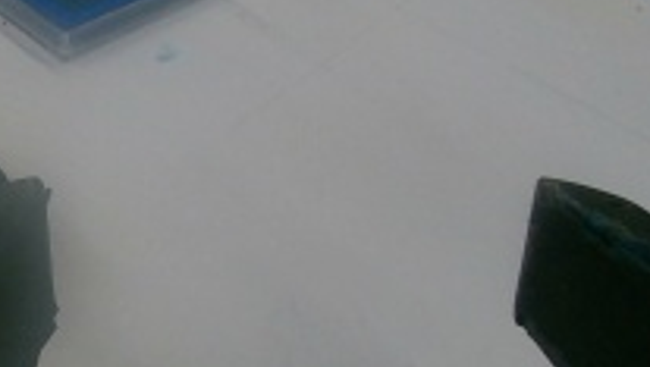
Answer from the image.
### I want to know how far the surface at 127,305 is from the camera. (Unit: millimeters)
approx. 190 millimeters

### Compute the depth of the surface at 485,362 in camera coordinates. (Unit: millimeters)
approx. 212 millimeters

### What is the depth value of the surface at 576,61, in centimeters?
approx. 35.3 centimeters

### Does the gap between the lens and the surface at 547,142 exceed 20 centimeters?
yes

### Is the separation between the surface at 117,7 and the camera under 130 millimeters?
no

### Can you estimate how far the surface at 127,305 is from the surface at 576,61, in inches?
approx. 10.2 inches

